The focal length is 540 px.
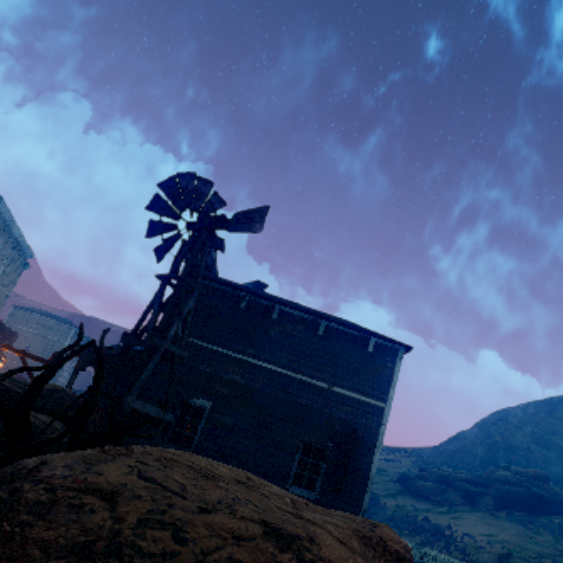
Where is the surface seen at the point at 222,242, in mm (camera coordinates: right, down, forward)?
(-1626, -1109, 15135)

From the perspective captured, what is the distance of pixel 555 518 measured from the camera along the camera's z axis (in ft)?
151

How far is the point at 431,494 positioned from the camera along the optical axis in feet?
171

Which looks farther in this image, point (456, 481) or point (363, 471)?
point (456, 481)

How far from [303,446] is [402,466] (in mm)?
53748

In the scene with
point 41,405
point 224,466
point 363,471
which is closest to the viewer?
point 224,466

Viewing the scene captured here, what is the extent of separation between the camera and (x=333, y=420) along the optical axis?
17.5m

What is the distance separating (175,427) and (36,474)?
16.1 metres

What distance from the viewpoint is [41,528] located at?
1.48m

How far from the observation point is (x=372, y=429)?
17498 mm

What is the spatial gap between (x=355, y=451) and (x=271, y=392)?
323cm

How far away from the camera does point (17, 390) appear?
24.1ft

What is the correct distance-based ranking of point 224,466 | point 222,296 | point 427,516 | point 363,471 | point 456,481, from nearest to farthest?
point 224,466 < point 363,471 < point 222,296 < point 427,516 < point 456,481

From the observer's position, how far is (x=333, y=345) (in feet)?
59.9

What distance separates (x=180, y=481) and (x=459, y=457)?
233 ft

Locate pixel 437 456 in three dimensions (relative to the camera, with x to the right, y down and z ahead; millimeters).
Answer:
(20011, 22124, 68952)

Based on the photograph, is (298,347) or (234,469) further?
(298,347)

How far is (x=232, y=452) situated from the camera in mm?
16906

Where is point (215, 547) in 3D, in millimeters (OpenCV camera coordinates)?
(-174, 716, 1505)

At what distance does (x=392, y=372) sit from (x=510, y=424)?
60.3 m

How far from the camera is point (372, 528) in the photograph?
6.61 feet

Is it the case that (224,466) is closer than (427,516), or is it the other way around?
(224,466)

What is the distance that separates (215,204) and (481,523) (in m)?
40.8
